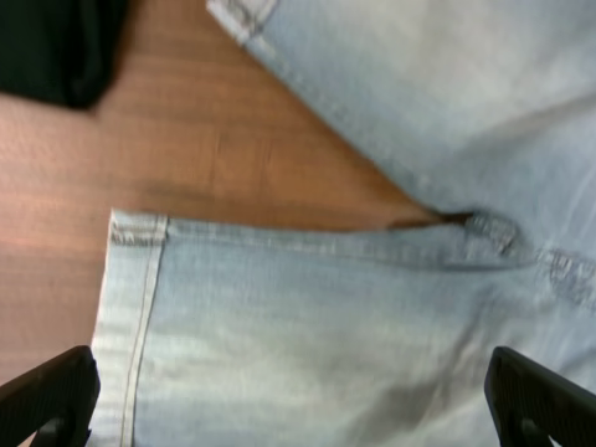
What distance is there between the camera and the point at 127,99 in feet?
0.903

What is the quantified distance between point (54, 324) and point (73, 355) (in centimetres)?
22.3

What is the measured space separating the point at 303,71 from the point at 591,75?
259mm

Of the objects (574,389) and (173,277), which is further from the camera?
(173,277)

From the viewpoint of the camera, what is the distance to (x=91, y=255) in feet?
0.901

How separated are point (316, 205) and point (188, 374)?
0.155m

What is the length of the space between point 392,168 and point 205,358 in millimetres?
202

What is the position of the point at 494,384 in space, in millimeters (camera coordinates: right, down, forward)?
(45, 37, 93)

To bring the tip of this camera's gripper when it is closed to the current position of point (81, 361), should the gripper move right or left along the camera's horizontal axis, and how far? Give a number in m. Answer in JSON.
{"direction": "left", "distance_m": 0.046}

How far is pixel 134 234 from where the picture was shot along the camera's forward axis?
28.0 cm

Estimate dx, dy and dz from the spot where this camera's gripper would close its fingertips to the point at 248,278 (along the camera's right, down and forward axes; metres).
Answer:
(-0.034, 0.007, 0.202)

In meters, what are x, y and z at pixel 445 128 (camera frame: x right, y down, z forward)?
(0.118, -0.076, 0.325)

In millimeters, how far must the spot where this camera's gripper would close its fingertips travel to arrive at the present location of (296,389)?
233

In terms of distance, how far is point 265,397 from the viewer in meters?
0.304

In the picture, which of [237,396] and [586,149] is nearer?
[237,396]

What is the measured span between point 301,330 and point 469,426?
17.1cm

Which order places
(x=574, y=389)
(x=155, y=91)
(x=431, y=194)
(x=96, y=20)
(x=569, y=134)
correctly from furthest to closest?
(x=569, y=134) > (x=431, y=194) > (x=155, y=91) > (x=96, y=20) > (x=574, y=389)

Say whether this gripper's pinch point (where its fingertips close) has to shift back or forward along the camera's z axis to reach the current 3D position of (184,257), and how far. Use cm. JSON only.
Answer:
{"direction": "forward", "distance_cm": 19.2}

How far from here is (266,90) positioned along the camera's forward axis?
0.294 m

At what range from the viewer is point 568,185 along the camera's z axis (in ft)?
1.152

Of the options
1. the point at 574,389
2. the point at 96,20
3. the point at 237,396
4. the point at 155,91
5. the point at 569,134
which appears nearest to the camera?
the point at 574,389

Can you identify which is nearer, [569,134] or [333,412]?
[333,412]

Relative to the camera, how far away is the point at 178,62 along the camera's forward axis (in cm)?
28.1

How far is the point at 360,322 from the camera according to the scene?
31.7 centimetres

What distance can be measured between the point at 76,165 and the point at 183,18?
4.97 inches

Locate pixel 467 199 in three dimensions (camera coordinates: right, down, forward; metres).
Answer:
(0.139, -0.020, 0.331)

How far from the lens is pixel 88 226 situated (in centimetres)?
27.3
